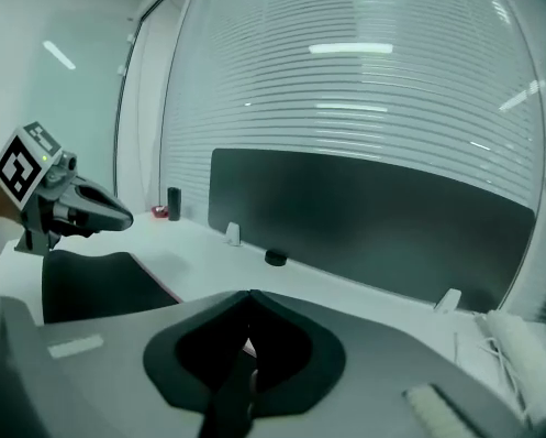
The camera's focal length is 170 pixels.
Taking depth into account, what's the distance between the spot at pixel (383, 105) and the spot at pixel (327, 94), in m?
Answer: Somewhere around 0.119 m.
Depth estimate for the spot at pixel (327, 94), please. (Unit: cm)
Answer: The depth is 30.3 cm.
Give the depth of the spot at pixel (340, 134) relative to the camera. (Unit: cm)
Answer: I'd estimate 31.4 cm.
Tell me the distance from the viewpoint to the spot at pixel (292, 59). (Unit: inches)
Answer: I'd estimate 12.2 in.
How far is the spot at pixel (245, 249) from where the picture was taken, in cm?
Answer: Somewhere near 43.0 cm.
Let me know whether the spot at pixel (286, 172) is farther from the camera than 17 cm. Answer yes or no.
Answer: yes
